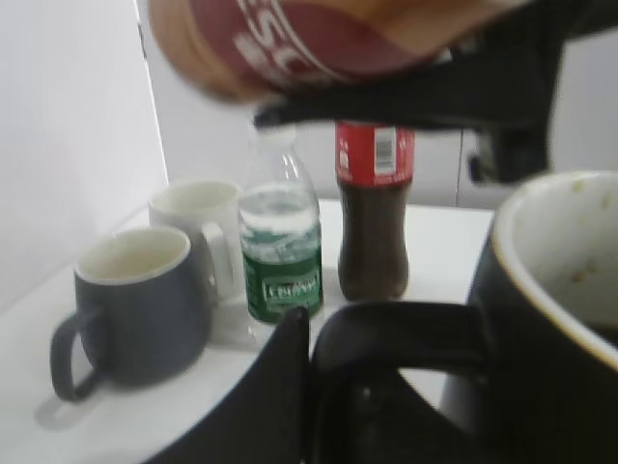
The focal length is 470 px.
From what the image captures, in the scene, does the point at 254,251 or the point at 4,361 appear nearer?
the point at 254,251

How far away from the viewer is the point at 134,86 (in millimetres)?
603

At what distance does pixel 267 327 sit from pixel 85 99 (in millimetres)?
341

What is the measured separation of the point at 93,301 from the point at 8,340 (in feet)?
0.46

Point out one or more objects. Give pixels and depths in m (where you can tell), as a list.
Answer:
- cola bottle [376,217]: 0.380 m
- cup [560,319]
- white mug [199,222]: 0.392 m

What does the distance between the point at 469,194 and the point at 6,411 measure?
52.3 centimetres

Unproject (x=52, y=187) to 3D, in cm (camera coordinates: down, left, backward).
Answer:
(-2.7, 25.7, -47.9)

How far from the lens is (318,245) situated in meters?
0.34

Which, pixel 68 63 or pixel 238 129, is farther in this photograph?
pixel 238 129

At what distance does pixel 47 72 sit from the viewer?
46.8 cm

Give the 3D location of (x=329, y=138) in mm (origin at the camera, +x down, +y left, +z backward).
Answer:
(-99, -26, -623)

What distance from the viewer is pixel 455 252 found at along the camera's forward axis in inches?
19.22

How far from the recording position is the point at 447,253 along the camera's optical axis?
487mm

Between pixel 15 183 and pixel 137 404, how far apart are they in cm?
24.6

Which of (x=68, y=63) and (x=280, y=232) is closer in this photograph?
(x=280, y=232)

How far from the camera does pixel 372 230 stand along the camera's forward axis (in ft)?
1.26

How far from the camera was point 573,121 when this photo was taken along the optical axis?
54.0 cm

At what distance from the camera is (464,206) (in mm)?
615
